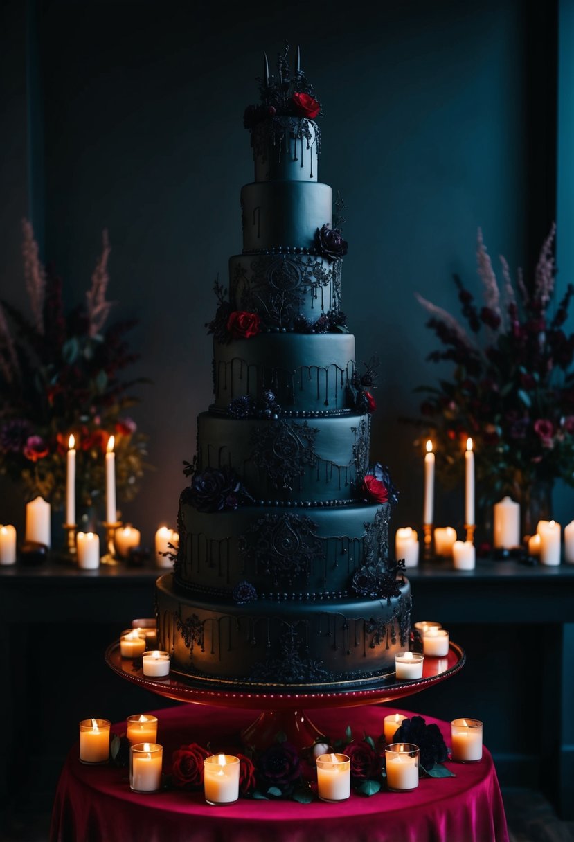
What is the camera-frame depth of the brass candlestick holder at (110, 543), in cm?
412.1
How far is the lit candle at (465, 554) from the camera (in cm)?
400.8
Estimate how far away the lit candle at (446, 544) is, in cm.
420.3
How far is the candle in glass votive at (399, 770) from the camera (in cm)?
258.6
